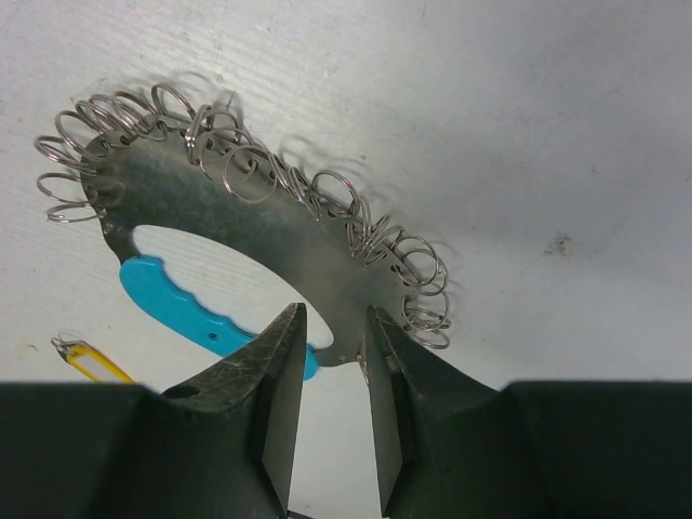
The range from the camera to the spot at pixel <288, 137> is 16.5 cm.
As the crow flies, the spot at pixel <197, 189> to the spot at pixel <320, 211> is 5.4 cm.
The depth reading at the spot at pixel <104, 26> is 14.9 cm.
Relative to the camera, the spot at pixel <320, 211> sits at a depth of 18.1 cm.
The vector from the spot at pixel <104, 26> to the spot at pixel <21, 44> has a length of 3.6 cm.
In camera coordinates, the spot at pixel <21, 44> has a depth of 15.7 cm.
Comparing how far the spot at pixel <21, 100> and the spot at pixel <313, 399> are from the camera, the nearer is the spot at pixel <21, 100>.
